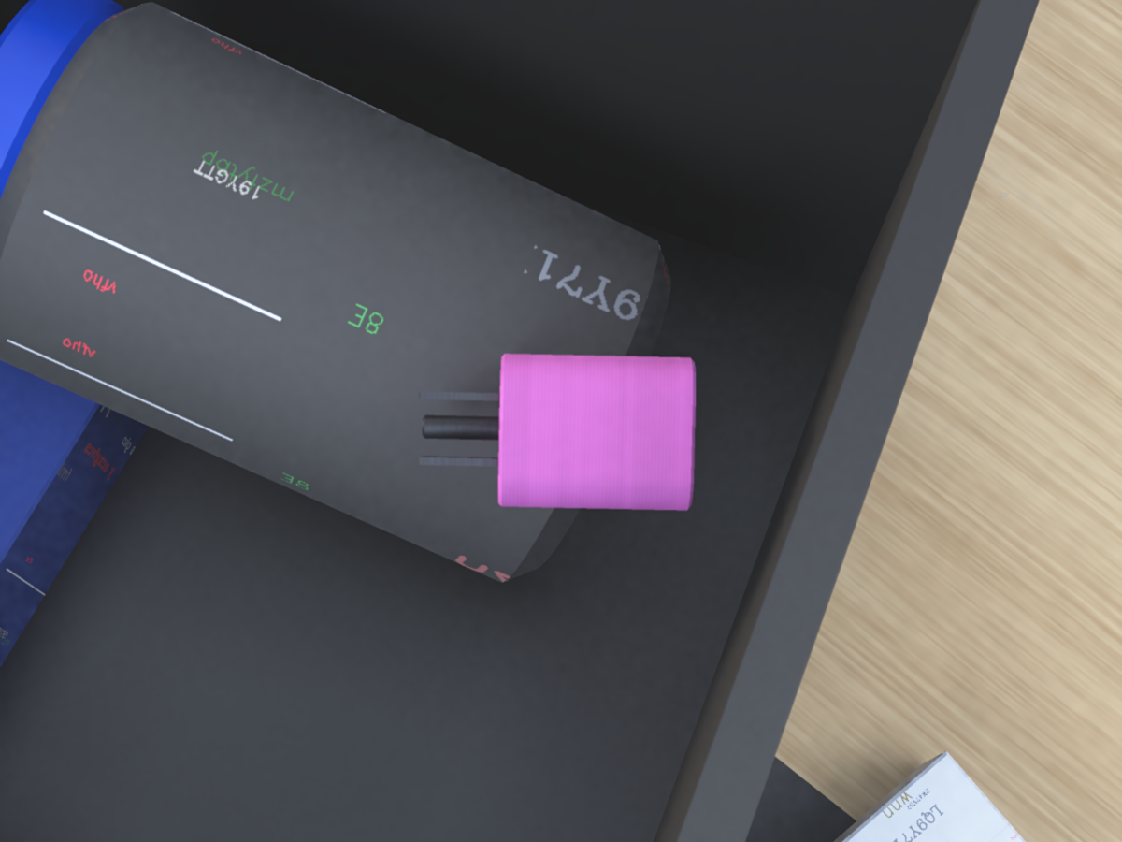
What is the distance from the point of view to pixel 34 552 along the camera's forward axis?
426mm

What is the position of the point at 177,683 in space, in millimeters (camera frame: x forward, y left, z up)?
(439, 98, -67)

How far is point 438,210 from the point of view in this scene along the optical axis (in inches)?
14.37

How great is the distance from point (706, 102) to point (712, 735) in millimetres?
169

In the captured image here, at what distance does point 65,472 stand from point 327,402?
9.6cm

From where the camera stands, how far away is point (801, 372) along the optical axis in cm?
46.2

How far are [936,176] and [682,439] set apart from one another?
0.068 meters

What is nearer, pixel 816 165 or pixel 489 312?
pixel 489 312

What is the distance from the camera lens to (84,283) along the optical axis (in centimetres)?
35.4

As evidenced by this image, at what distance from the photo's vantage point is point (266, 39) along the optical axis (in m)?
0.457

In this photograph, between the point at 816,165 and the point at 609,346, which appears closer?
the point at 609,346

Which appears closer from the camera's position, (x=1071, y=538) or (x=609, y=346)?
(x=609, y=346)

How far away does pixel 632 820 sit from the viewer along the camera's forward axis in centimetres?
42.8

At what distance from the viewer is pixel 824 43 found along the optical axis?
1.167ft

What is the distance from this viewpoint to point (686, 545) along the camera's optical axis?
44.8 cm

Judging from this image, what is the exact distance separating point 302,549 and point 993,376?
7.47 inches

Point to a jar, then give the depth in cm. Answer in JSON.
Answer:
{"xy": [290, 270], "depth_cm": 35.4}

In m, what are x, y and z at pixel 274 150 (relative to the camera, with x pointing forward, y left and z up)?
(0.359, 0.060, 0.056)
